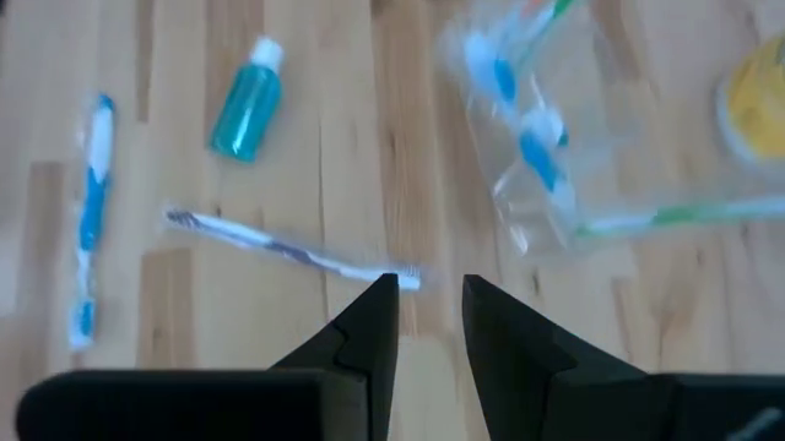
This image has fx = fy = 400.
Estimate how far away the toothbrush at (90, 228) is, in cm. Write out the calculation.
True size ≈ 18.9 cm
Edge pixels: (79, 350), (104, 95)
Size in pixels = √((104 - 79)² + (350 - 95)²) = 256 px
Depth = focal length · true size / size in pixels = 400 · 18.9 / 256 = 29.5 cm
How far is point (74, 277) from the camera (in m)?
0.282
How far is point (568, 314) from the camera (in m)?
0.275
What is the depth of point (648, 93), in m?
0.306
